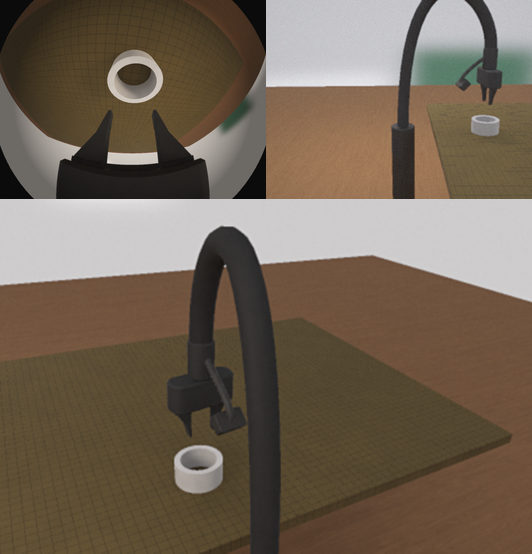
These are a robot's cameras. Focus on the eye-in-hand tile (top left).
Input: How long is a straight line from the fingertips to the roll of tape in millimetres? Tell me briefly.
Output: The separation between the fingertips and the roll of tape measures 99 mm.
